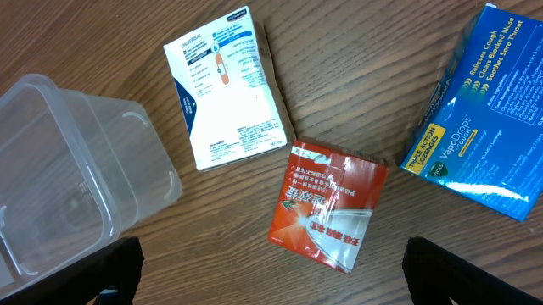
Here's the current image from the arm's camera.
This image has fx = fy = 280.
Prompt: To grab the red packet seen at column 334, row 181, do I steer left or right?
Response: right

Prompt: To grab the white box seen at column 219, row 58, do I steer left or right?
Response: left

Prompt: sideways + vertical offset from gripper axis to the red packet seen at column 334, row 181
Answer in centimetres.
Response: 4.8 cm to the right, 3.3 cm down

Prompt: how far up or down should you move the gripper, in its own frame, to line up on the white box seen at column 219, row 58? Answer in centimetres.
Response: 4.8 cm up

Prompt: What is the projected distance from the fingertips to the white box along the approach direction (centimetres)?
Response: 14.9 cm

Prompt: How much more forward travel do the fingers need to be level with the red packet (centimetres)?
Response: 10.3 cm

